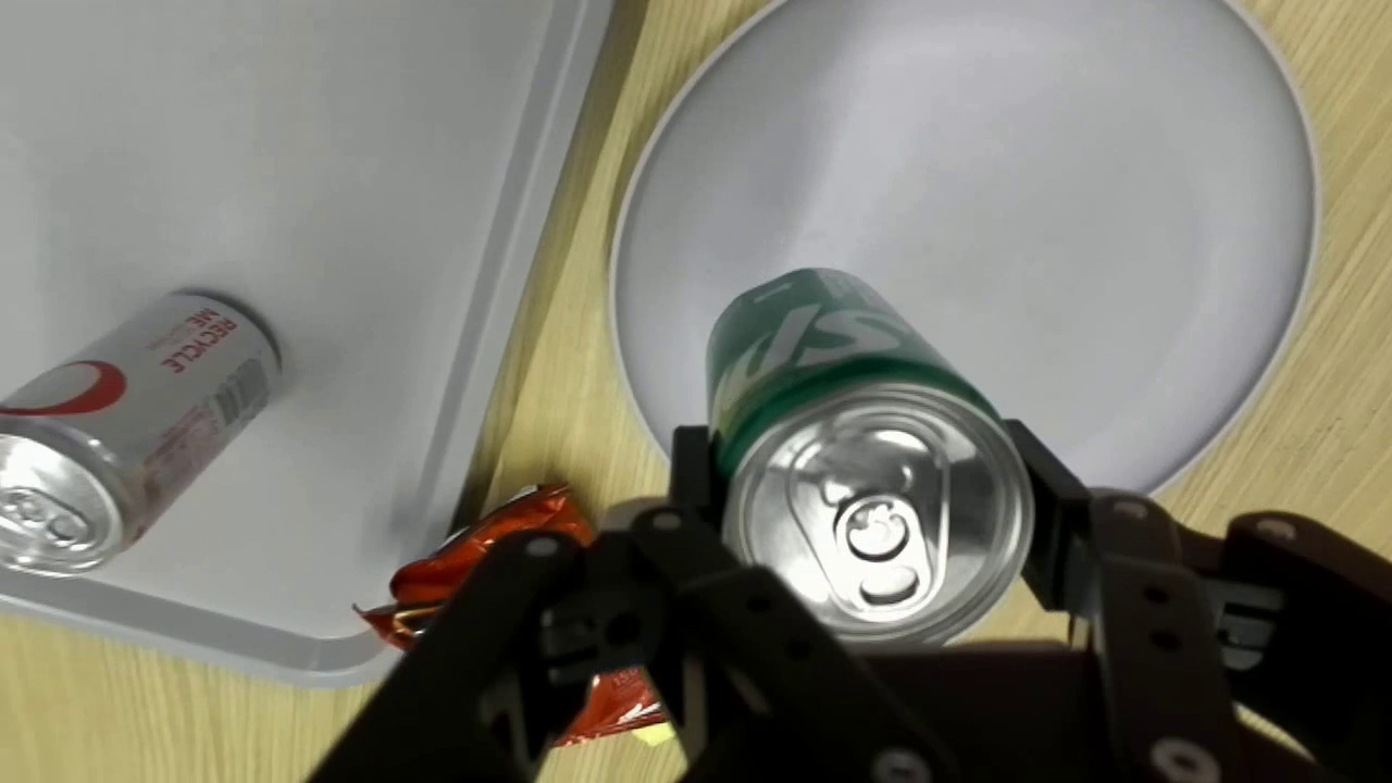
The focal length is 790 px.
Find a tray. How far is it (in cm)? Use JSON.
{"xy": [291, 156], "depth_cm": 29.1}
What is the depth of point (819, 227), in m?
0.30
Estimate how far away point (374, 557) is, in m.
0.39
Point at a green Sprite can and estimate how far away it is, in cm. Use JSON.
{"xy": [867, 458], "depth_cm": 14.2}
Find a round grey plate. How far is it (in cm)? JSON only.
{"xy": [1036, 159], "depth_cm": 29.0}
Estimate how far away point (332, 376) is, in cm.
33.7
